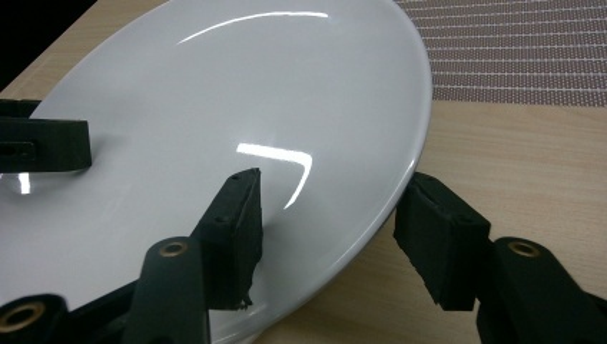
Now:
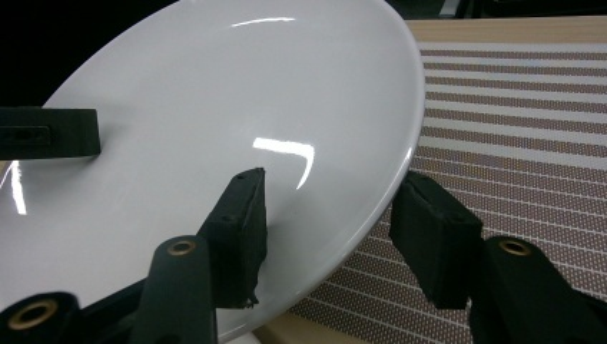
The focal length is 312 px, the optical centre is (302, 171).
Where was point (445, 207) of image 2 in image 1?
on the gripper
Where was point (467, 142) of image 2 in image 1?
out of view
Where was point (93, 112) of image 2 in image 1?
moved
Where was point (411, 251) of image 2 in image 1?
on the gripper
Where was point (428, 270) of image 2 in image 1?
on the gripper
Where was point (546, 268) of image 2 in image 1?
on the gripper
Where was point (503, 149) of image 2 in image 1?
out of view
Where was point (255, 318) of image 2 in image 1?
on the gripper
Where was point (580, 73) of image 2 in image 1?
out of view
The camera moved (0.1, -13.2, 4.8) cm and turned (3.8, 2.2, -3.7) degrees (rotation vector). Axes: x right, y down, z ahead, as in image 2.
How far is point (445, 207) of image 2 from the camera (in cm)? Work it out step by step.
Match in image 1: it moves with the camera, so can't triangulate
Depth ≈ 7.4 cm
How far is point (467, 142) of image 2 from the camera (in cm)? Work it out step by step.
Match in image 1: out of view, so can't triangulate
Depth ≈ 24.4 cm
